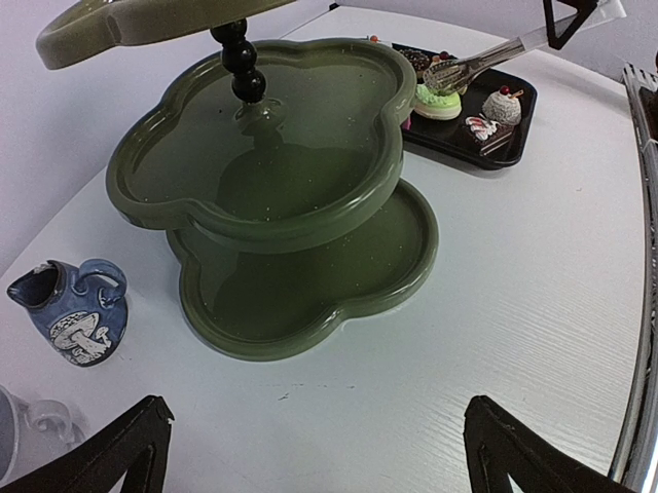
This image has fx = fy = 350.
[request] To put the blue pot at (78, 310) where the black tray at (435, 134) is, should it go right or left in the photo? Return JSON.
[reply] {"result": "right"}
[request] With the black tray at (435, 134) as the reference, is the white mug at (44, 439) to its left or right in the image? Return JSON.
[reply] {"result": "left"}
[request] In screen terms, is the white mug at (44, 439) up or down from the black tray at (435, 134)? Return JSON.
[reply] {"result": "down"}
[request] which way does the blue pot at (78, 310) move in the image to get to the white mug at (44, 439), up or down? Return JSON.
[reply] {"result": "down"}
